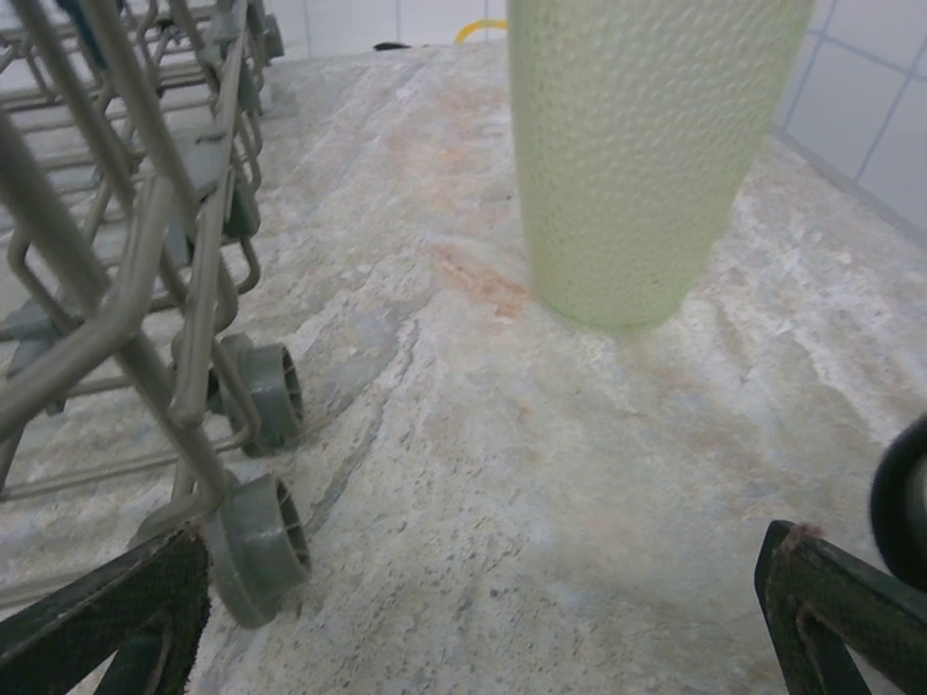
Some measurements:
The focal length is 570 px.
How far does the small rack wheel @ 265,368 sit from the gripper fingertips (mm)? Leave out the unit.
88
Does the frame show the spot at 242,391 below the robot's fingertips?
no
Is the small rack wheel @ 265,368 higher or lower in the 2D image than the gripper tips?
higher
